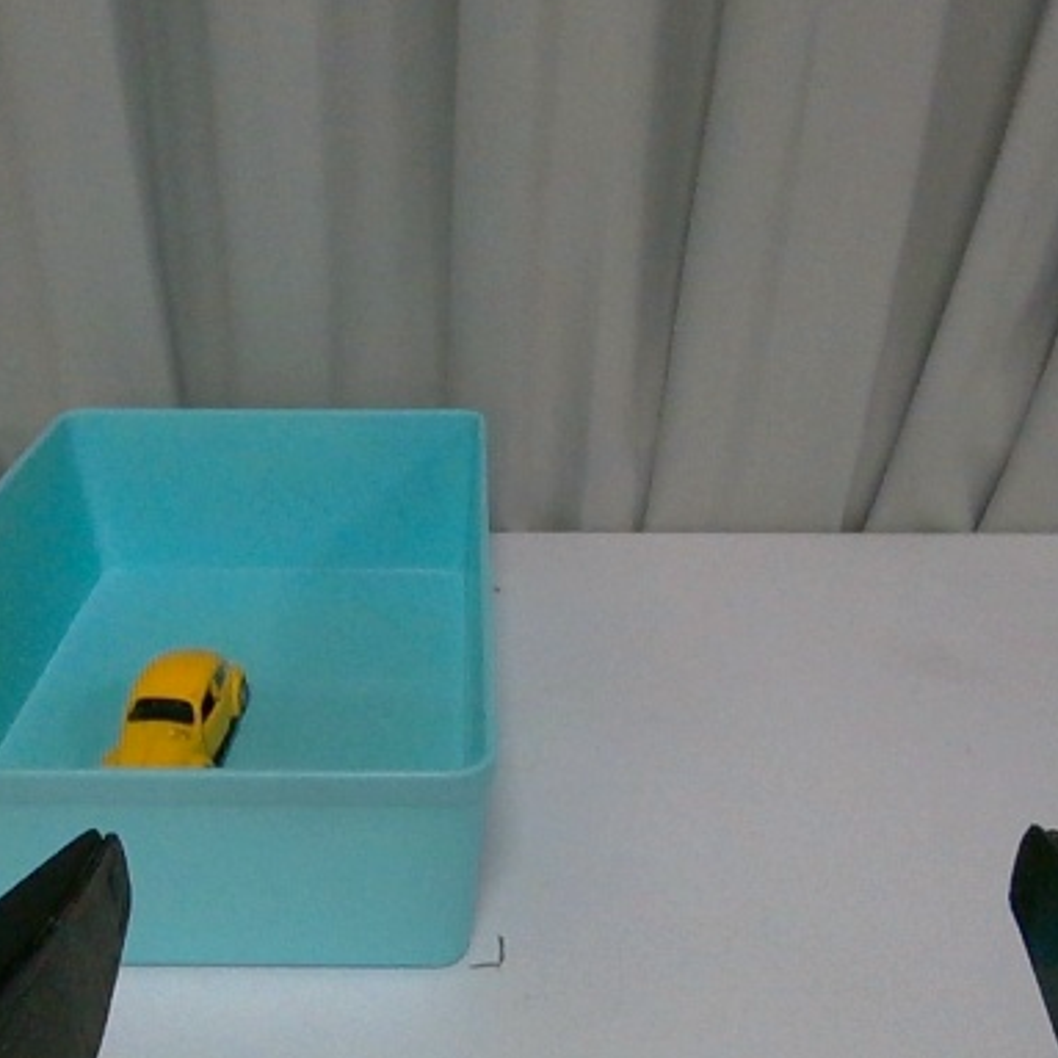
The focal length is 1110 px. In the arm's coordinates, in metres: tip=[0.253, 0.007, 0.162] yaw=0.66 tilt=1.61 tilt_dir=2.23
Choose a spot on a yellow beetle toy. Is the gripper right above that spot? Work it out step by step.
Yellow beetle toy: at (183, 711)
Spot straight below the gripper: below the picture
Offset right in the picture ≈ -0.119 m
Offset up in the picture ≈ 0.314 m
Picture right, in the arm's axes = (cos(yaw), sin(yaw)) = (cos(0.66), sin(0.66)) = (0.790, 0.613)
Picture up, in the arm's axes = (-sin(yaw), cos(yaw)) = (-0.613, 0.790)
Move = offset right × picture right + offset up × picture up = -0.119 × (0.790, 0.613) + 0.314 × (-0.613, 0.790) = (-0.286, 0.175) m
New position = tip + move = (0.253, 0.007) + (-0.286, 0.175) = (-0.033, 0.182) m
Length of the move = √((-0.286)² + 0.175²) = 0.335 m
Lined up (within 0.02 m)? 0.335 ≥ 0.02, so no
